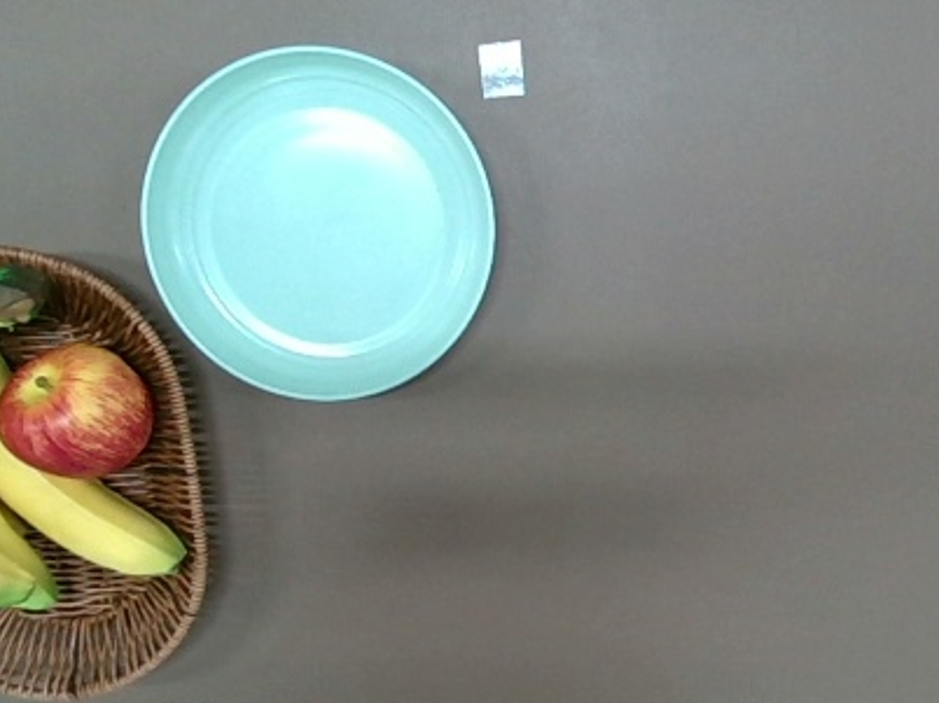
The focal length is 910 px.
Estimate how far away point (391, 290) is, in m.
0.534
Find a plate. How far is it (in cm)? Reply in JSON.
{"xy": [316, 195], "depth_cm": 52.4}
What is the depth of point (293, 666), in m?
0.592
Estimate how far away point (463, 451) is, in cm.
56.3
